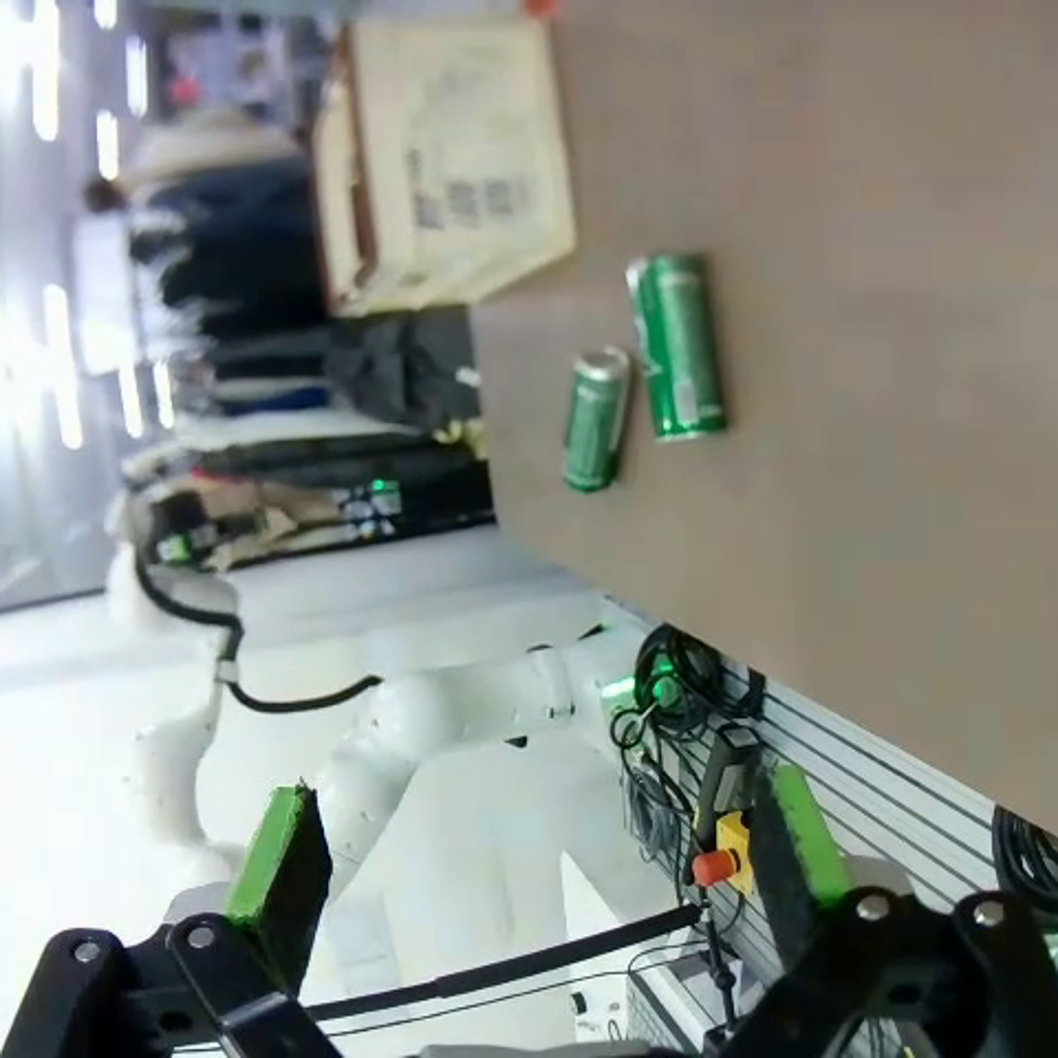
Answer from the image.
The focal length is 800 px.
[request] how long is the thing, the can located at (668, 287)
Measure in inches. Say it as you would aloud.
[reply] five inches
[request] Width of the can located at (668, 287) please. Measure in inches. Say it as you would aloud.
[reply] two inches
